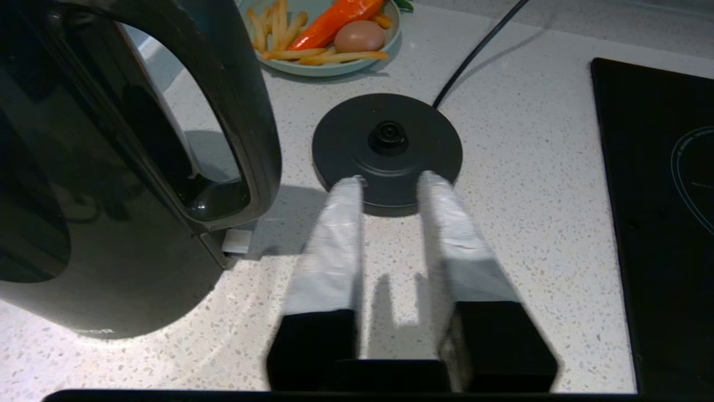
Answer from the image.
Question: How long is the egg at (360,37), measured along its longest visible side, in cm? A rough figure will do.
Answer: 5 cm

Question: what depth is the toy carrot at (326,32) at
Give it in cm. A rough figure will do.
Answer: 41 cm

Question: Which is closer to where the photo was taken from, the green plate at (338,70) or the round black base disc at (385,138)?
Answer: the round black base disc

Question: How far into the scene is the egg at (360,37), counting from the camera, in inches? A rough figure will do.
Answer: 15 in

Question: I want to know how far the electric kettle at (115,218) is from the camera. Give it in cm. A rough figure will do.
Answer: 17 cm

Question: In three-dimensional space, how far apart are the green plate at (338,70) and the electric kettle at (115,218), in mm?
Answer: 278 mm

